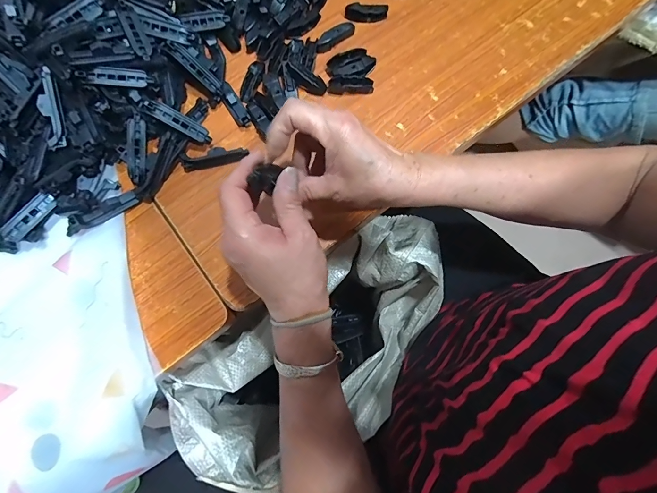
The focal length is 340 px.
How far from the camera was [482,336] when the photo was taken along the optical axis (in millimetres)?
310

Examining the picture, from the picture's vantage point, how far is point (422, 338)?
1.378ft

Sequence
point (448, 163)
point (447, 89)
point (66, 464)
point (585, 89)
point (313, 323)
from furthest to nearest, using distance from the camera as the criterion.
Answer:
point (585, 89) → point (447, 89) → point (66, 464) → point (448, 163) → point (313, 323)

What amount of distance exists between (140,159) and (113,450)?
297mm

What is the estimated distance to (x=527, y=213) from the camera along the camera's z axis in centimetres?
31.1

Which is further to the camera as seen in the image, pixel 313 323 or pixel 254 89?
pixel 254 89

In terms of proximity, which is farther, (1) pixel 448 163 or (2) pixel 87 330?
(2) pixel 87 330

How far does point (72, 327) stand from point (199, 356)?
16.1 centimetres

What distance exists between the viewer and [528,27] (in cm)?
42.1

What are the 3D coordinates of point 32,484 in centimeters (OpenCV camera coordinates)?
(-27.8, 22.3, 32.1)

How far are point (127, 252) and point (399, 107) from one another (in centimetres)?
35.1

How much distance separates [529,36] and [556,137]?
0.402 m

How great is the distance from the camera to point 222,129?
407 mm

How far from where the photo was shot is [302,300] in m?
0.260

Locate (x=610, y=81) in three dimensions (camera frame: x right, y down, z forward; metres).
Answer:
(0.529, -0.309, 0.642)

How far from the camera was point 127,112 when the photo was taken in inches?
14.24

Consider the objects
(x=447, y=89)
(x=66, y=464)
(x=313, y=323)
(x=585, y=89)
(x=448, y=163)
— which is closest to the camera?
(x=313, y=323)

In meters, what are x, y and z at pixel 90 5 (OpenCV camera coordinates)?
(-0.248, -0.251, 0.358)

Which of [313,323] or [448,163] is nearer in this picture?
[313,323]

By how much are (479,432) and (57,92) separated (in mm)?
471

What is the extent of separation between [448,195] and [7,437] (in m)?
0.461

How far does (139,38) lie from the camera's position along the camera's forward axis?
1.212 feet

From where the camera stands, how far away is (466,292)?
44.8 cm
